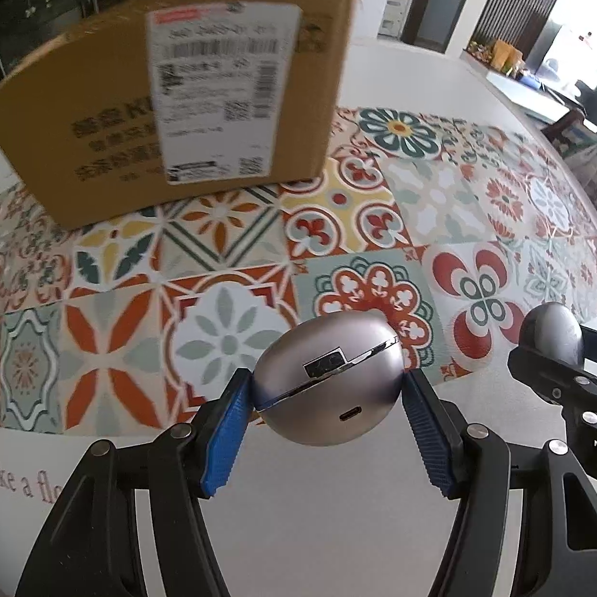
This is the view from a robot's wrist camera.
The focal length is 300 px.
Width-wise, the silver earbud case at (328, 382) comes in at 2.4 inches.
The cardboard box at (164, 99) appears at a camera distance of 4.6 inches.
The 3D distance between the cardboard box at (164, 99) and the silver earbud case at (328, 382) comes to 6.6 inches.
